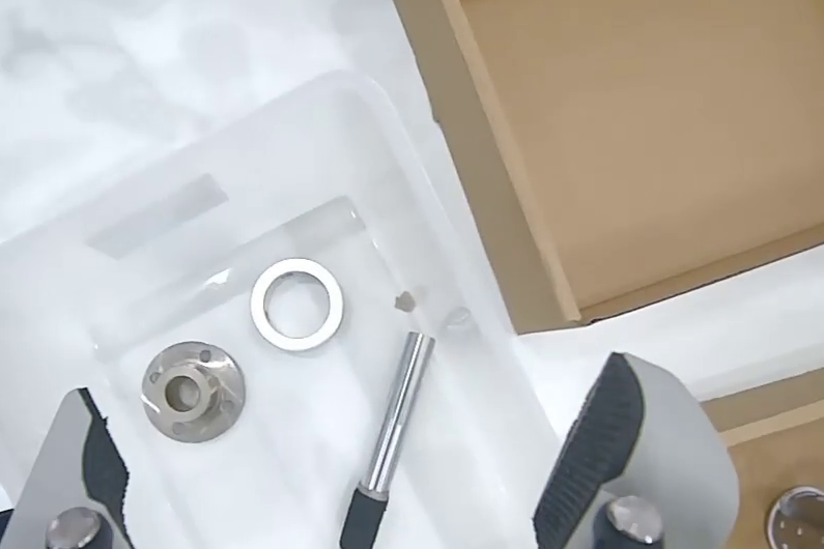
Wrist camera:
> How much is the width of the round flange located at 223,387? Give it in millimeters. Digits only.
54
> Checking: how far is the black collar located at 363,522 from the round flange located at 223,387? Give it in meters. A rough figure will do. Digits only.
0.10
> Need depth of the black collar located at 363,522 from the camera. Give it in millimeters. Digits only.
264
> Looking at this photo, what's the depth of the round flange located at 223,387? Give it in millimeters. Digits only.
268
